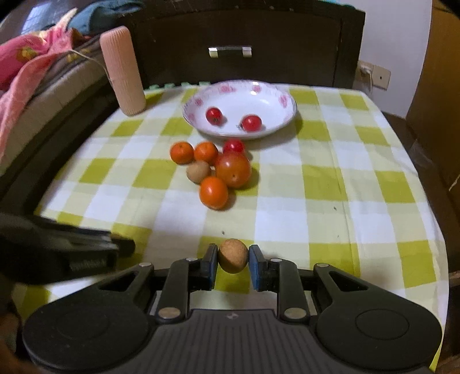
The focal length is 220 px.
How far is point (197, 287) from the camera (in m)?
0.10
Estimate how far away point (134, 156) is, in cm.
30.2
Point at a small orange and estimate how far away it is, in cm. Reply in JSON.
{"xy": [181, 152], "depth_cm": 27.1}
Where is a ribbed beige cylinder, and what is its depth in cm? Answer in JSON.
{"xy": [117, 48], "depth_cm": 26.2}
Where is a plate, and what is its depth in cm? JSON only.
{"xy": [238, 99], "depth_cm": 36.4}
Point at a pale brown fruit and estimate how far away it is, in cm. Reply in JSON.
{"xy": [232, 255], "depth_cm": 12.9}
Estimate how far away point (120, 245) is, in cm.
17.4
